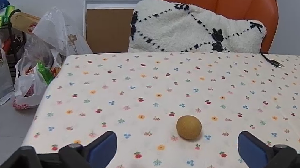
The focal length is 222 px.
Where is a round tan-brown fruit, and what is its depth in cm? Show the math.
Location: (189, 127)
Edges: (189, 115), (189, 141)
Size in the image = 141 - 115 = 26 px
Actual size ~ 2.8 cm
Depth = focal length * actual size / size in the image = 222 * 2.8 / 26 = 23.9 cm
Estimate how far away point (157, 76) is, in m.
0.333
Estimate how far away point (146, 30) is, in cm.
72.0
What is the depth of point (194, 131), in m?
0.231
